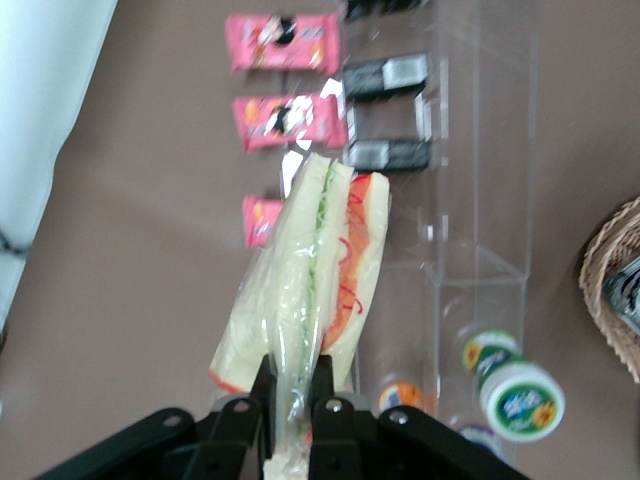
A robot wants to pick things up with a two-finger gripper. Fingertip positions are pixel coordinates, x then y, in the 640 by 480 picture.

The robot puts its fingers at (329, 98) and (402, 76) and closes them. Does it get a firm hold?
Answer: No

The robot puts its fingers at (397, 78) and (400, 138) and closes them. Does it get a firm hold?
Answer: No

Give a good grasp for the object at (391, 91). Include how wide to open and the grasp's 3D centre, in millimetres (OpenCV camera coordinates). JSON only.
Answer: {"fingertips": [[380, 54], [385, 114]], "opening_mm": 53, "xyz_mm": [54, -144, 354]}

